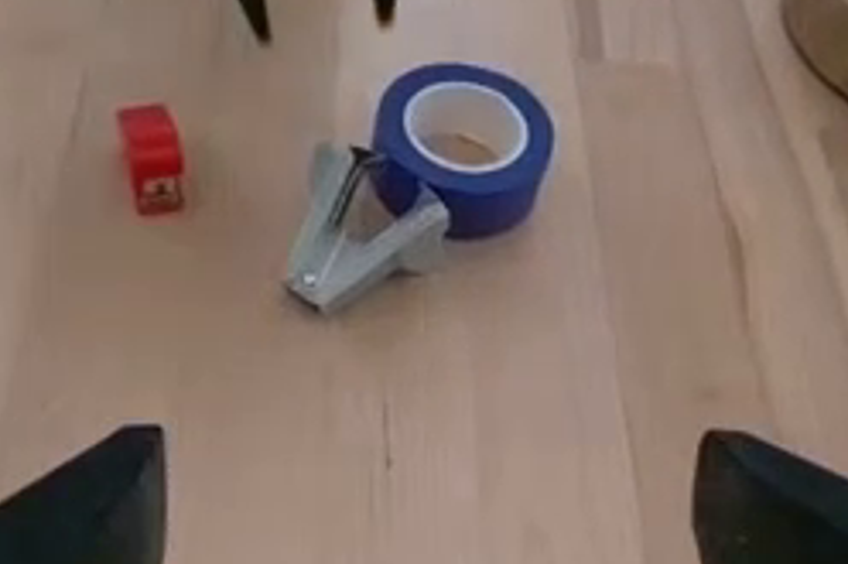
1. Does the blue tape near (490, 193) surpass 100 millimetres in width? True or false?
False.
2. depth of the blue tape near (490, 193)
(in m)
Along the camera's viewing axis, the blue tape near (490, 193) is 0.362 metres out.
